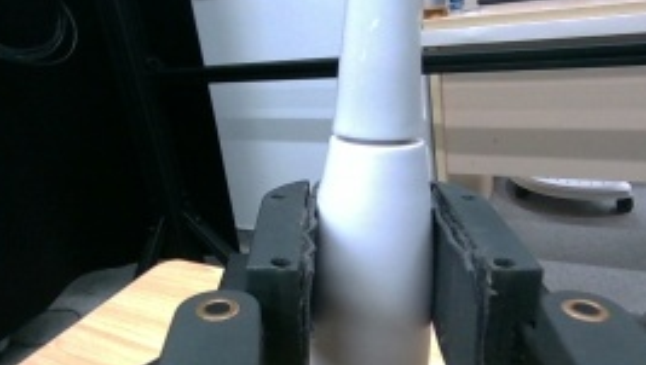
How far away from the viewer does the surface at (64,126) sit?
1.384 metres
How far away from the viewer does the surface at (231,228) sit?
1.519 metres
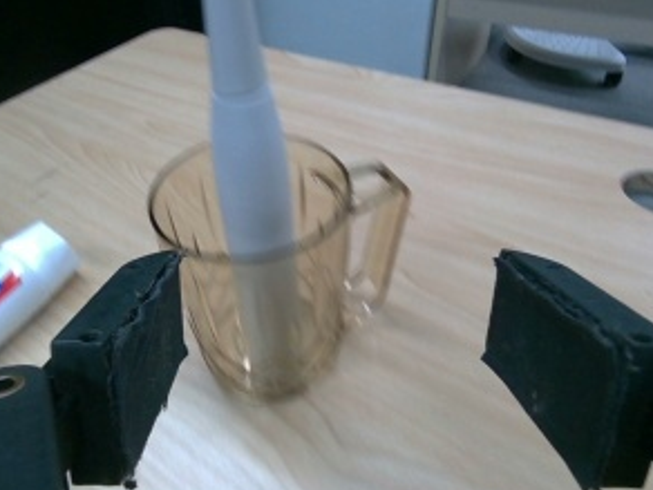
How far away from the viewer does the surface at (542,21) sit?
1.218 metres
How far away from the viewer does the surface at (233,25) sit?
0.124 metres
